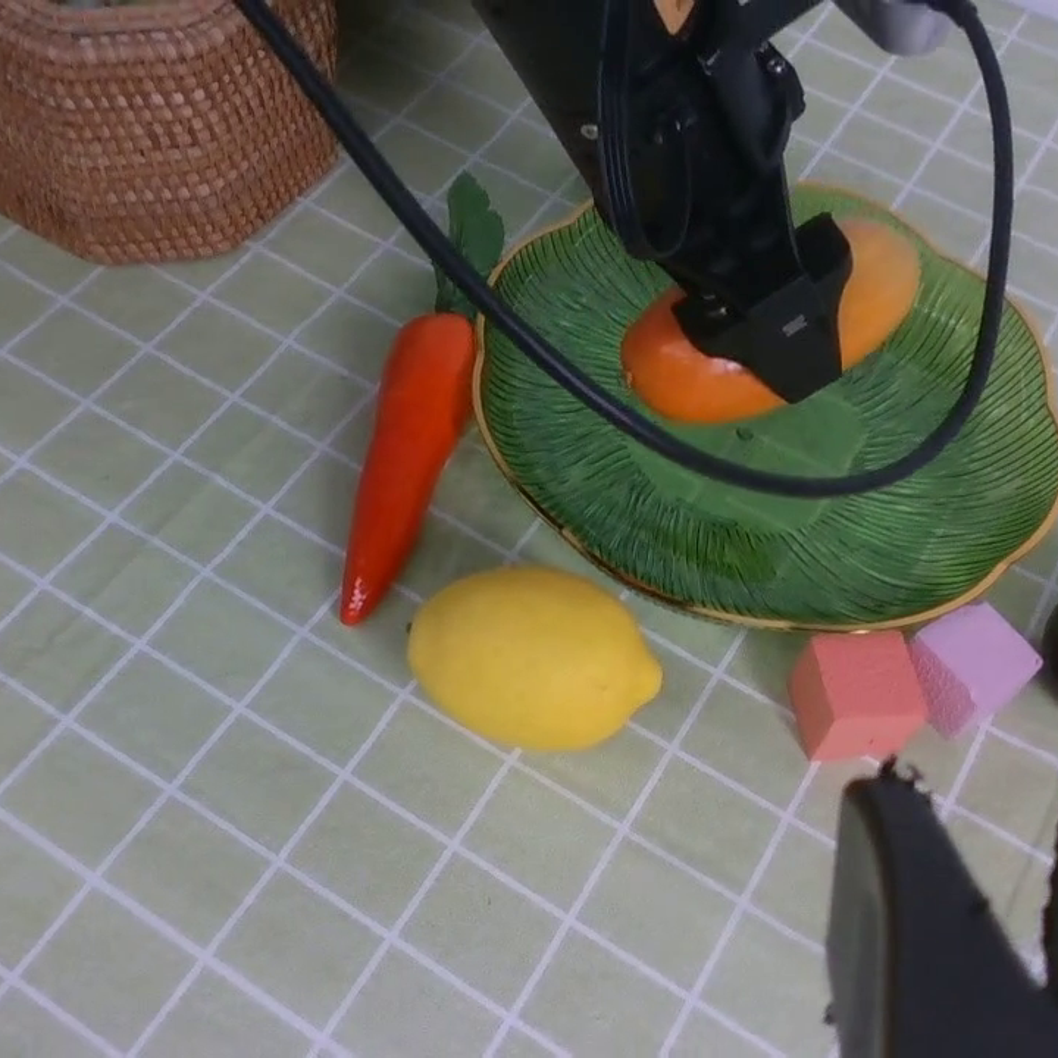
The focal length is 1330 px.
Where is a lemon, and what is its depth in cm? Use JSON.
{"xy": [537, 666], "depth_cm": 45.1}
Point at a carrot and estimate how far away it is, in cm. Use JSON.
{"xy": [425, 384], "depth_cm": 54.7}
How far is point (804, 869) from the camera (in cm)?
47.9
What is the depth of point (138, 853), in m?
0.468
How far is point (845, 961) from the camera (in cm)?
9.0
